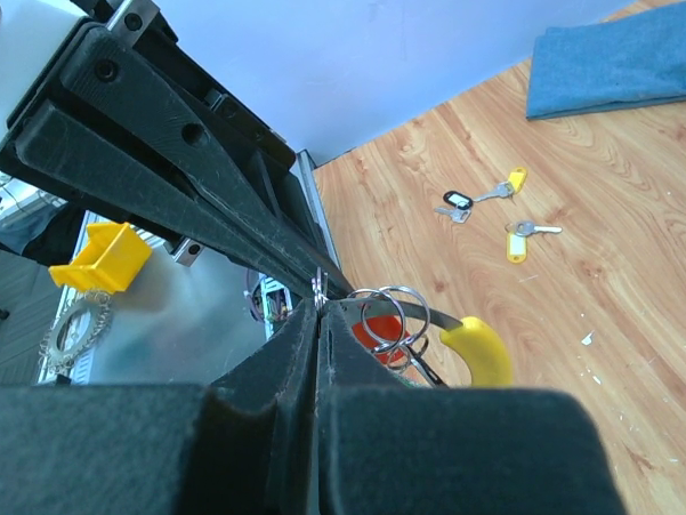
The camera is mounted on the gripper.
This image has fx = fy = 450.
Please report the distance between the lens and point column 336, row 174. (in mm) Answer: around 780 mm
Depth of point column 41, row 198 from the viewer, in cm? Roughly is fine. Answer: around 124 cm
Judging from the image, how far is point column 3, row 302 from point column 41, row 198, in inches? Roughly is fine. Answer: around 79 in
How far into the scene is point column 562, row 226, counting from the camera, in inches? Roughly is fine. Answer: around 21 in
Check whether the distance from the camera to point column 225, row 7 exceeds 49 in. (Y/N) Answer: N
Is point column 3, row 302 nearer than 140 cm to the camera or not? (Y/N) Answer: N
